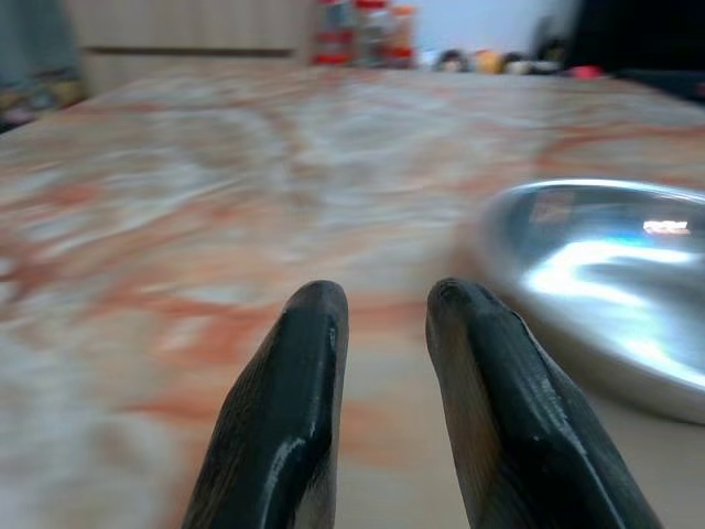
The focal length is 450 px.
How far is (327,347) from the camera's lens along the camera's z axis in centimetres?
6.9

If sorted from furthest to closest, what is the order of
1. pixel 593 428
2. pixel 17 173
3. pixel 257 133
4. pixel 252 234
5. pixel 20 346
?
pixel 257 133
pixel 17 173
pixel 252 234
pixel 20 346
pixel 593 428

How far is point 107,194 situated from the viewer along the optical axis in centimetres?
36.3

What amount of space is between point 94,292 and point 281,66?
75.7cm

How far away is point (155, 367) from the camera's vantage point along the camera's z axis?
7.98 inches

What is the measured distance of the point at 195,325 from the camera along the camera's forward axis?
22.7cm

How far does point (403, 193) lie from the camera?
0.375 m

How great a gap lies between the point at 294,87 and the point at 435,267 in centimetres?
66.8

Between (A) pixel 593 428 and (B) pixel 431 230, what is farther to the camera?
(B) pixel 431 230

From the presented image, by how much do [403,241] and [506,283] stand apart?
0.359 ft

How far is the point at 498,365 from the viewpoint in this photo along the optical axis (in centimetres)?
6.5

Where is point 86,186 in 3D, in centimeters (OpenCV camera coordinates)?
(-22.9, -6.6, 37.5)

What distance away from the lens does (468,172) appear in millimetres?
420

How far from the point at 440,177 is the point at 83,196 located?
30.1 cm

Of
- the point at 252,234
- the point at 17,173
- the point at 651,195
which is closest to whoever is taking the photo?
the point at 651,195

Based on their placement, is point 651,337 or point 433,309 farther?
point 651,337

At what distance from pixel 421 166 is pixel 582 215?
7.39 inches

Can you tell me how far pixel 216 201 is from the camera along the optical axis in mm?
355

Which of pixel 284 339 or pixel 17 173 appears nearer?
pixel 284 339

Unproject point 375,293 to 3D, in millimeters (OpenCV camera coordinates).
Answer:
(10, 16, 253)

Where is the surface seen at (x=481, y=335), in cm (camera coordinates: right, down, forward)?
(2.0, 1.1, 7.1)

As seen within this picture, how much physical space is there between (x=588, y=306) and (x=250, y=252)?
20.1 cm

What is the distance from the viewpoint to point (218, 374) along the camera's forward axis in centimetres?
20.0
